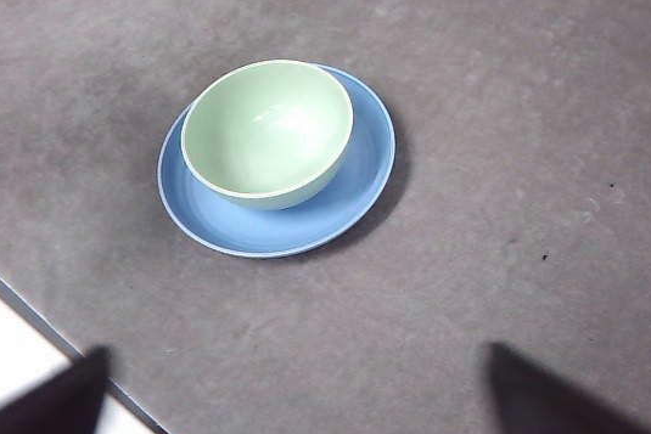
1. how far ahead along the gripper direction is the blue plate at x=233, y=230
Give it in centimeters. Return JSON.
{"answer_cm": 30.3}
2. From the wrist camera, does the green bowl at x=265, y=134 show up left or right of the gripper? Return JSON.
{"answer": "left"}
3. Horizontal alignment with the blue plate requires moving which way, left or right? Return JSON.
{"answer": "left"}
